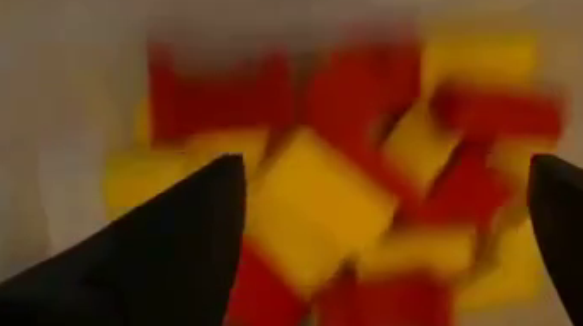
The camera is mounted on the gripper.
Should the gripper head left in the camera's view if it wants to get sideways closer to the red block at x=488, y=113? no
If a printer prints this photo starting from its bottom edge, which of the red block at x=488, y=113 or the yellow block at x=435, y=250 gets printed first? the yellow block
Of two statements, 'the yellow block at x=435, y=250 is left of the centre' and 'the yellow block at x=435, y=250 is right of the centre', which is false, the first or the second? the first
